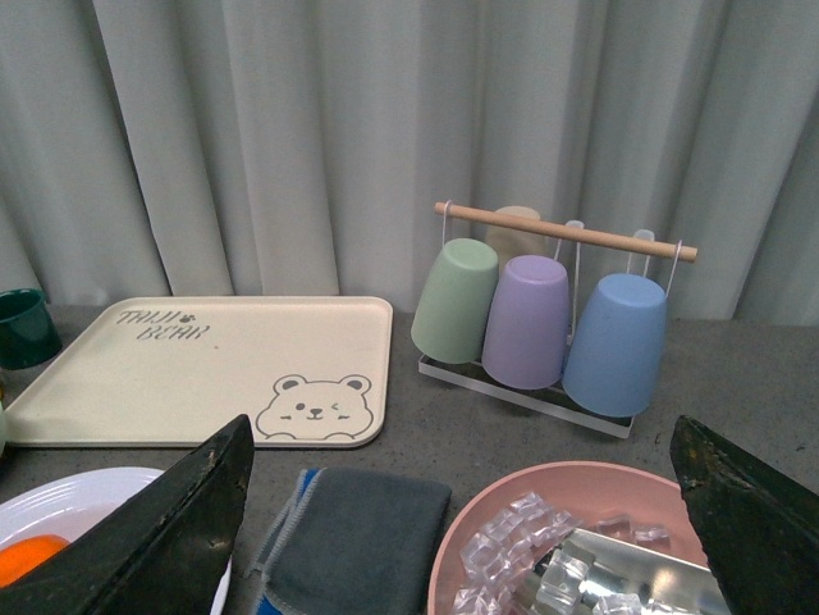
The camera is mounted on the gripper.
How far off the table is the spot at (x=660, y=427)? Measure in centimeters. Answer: 0.0 cm
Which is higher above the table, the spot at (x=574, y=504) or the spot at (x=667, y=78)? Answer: the spot at (x=667, y=78)
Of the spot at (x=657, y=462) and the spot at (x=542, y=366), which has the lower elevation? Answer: the spot at (x=657, y=462)
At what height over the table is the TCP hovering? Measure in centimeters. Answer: 28.3 cm
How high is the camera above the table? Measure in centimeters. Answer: 35.3 cm
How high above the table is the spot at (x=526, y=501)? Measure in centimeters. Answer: 8.3 cm
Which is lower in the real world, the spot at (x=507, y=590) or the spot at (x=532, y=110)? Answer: the spot at (x=507, y=590)
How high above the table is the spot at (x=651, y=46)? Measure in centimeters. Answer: 32.9 cm
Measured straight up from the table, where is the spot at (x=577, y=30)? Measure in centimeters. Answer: 34.4 cm
